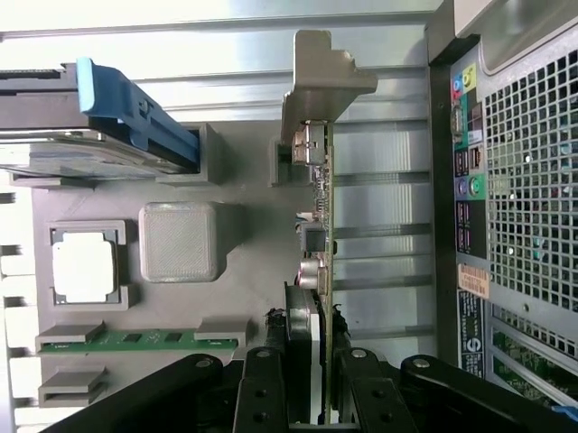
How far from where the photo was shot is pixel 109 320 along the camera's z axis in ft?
0.865

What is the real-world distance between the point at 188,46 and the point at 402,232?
0.214 m

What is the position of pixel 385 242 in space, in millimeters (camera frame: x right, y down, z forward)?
(74, 16, 271)

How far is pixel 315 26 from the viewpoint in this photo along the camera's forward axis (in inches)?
10.38

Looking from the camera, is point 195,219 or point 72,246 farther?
point 72,246

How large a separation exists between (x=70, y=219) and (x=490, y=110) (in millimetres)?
290

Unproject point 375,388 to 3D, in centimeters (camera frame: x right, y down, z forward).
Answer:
(2.1, 4.1, 8.5)

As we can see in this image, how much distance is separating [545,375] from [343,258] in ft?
0.452

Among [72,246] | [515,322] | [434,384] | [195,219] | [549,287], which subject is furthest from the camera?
[72,246]

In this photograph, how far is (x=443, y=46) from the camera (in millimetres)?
226

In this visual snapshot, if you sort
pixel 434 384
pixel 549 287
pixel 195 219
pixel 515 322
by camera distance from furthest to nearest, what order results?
pixel 515 322, pixel 549 287, pixel 195 219, pixel 434 384

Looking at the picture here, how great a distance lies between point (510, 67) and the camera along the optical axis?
0.608 ft

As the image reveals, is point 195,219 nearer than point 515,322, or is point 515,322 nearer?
point 195,219

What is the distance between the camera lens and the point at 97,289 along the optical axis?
0.249 m

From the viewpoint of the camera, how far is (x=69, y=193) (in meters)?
0.259

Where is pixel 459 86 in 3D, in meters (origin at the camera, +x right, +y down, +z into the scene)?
(0.115, -0.091, 0.237)

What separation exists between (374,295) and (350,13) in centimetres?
21.4

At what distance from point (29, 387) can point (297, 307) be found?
0.881 ft

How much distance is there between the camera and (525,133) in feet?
0.587

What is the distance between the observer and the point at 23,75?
0.113 metres

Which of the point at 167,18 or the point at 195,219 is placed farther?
the point at 167,18

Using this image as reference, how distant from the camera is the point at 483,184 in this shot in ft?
0.708

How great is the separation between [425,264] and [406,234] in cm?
2.7
